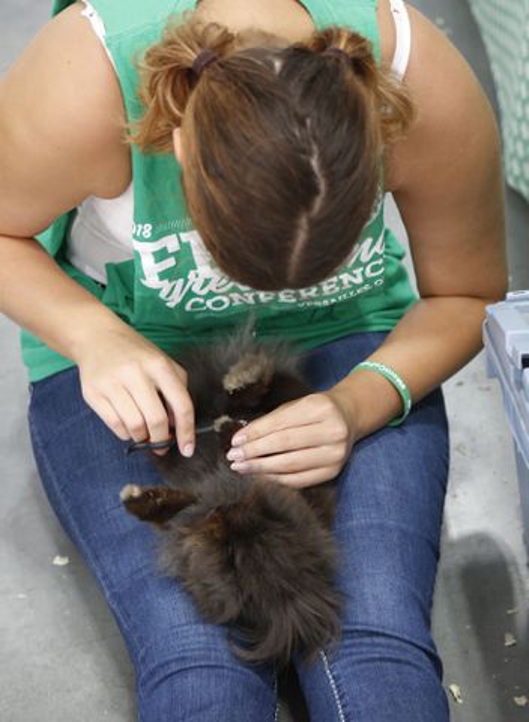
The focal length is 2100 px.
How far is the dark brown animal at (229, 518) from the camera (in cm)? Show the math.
Opposite edges: (199, 349), (279, 663)
True span ≈ 29.0 cm
Span in pixels = √((279 - 199)² + (663 - 349)²) = 324 px
Depth = focal length · true span / span in pixels = 2100 · 29.0 / 324 = 188.0 cm
